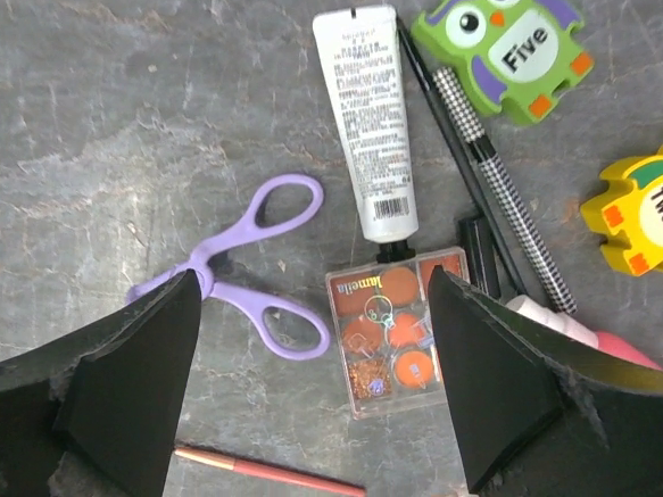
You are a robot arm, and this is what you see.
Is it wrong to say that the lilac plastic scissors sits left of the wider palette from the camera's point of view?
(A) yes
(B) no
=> (B) no
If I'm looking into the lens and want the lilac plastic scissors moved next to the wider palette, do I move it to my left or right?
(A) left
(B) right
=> (A) left
